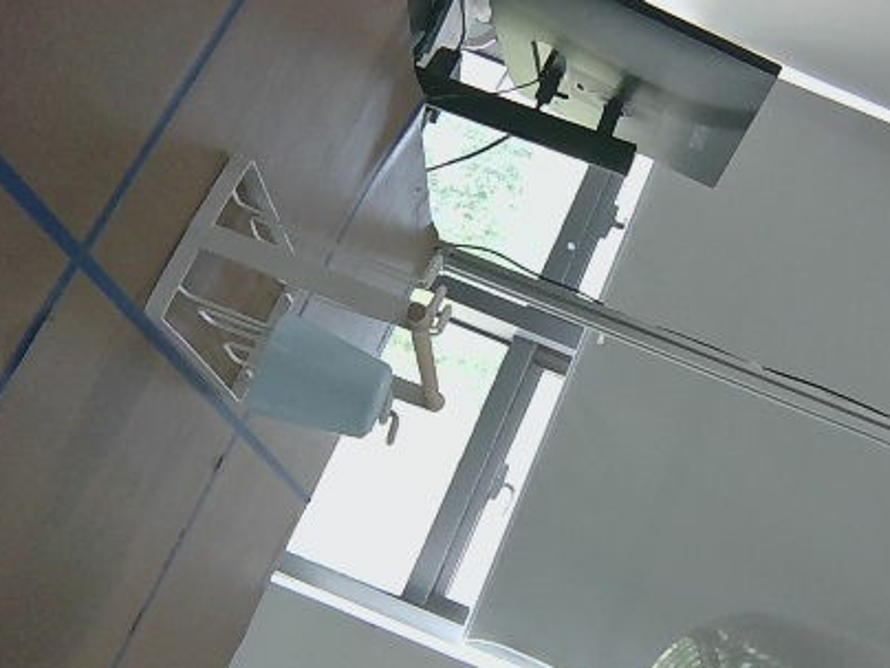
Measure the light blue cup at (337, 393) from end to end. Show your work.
Real size ~ 9.1 cm
Opposite edges: (262, 356), (380, 415)
Apparent size = sqrt((380 - 262)**2 + (415 - 356)**2) = 132 px
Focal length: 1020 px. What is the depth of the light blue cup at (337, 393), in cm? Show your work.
Distance from the camera = focal length * real size / apparent size = 1020 * 9.1 / 132 = 70.3 cm
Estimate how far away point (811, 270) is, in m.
2.70
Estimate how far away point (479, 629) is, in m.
2.46
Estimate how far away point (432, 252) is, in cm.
144.0
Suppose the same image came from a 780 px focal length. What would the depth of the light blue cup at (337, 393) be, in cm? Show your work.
Distance from the camera = focal length * real size / apparent size = 780 * 9.1 / 132 = 53.8 cm
